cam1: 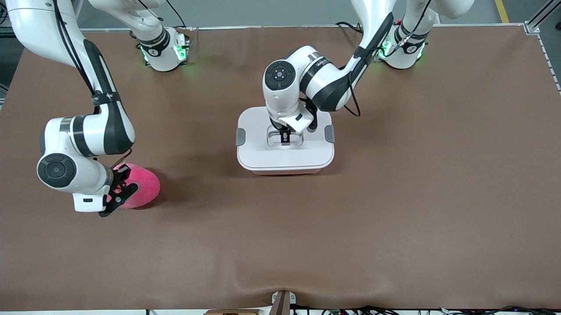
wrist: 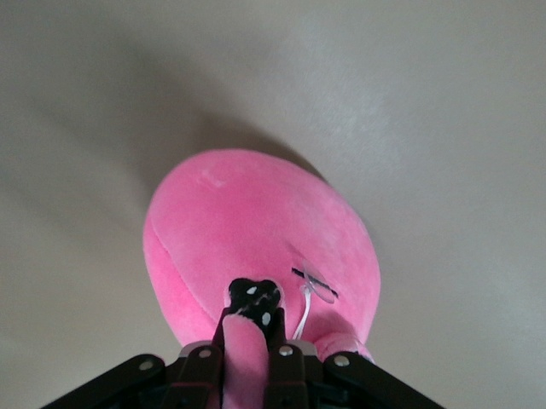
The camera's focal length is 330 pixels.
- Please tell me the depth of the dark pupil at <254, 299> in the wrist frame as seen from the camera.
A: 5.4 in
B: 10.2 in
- A
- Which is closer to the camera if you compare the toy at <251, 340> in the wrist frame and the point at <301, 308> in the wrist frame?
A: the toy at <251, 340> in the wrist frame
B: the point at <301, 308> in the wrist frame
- A
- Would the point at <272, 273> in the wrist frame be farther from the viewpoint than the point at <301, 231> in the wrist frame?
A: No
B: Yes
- A
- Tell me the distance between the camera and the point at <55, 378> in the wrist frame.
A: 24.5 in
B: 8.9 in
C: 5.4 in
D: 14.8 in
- D
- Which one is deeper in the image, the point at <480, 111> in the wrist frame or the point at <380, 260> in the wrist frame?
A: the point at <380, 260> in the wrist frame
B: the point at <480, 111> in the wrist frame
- A
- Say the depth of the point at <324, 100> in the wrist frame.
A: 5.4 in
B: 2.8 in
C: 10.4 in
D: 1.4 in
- C
